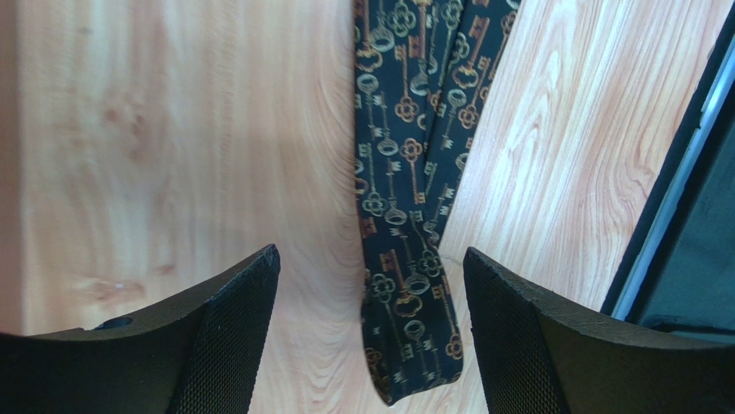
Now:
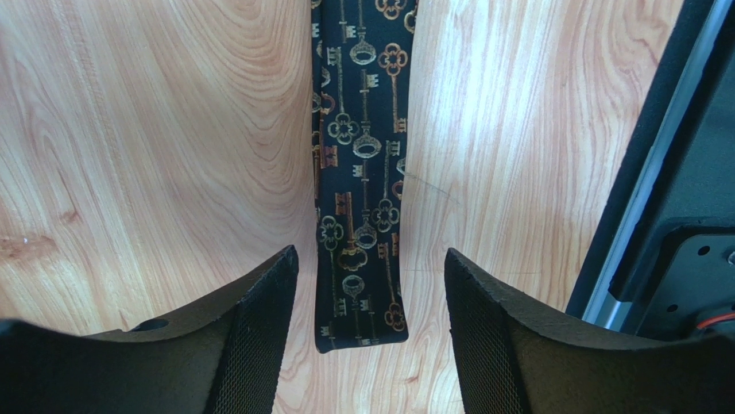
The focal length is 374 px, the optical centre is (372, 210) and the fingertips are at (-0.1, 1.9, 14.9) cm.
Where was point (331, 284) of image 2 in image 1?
[393, 333]
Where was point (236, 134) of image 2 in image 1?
[327, 217]
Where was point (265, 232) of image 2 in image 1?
[330, 298]
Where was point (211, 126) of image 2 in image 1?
[308, 208]
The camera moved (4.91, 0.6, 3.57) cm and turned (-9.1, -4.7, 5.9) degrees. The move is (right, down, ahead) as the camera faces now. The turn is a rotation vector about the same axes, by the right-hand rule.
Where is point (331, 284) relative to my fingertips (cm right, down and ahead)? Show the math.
Match in image 1: (393, 333)
Lens distortion: small
Without the rotation = (393, 333) rotated by (9.1, 4.7, -5.9) degrees = (432, 267)
Shift in x = 432 - 331 = 101 px
Pixels from centre = 432 - 372 = 60 px
Depth = (focal length · move right - pixels from centre · move ahead) / shift = (374 · 4.91 - 60 · 3.57) / 101 = (1836.34 - 214.2) / 101 = 1622.14 / 101 = 16.1 cm
Right of the camera = (x - centre x) · depth / focal length = (331 - 372) · 16.1 / 374 = -1.8 cm
Down from the camera = (y - centre y) · depth / focal length = (284 - 210) · 16.1 / 374 = 3.2 cm
From the fingertips = (right, down, depth) - fingertips = (-1.8, 3.2, 16.1) - (-0.1, 1.9, 14.9) = (-1.7, 1.3, 1.2) cm
Between the fingers? maybe
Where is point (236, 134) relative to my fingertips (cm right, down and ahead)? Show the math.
Match in image 1: (327, 217)
Lens distortion: small
Without the rotation = (327, 217) rotated by (9.1, 4.7, -5.9) degrees = (356, 161)
Shift in x = 356 - 236 = 120 px
Pixels from centre = 356 - 372 = -16 px
Depth = (focal length · move right - pixels from centre · move ahead) / shift = (374 · 4.91 - (-16) · 3.57) / 120 = (1836.34 - (-57.12)) / 120 = 1893.46 / 120 = 15.8 cm
Right of the camera = (x - centre x) · depth / focal length = (236 - 372) · 15.8 / 374 = -5.7 cm
Down from the camera = (y - centre y) · depth / focal length = (134 - 210) · 15.8 / 374 = -3.2 cm
From the fingertips = (right, down, depth) - fingertips = (-5.7, -3.2, 15.8) - (-0.1, 1.9, 14.9) = (-5.6, -5.1, 0.9) cm
Between the fingers? no
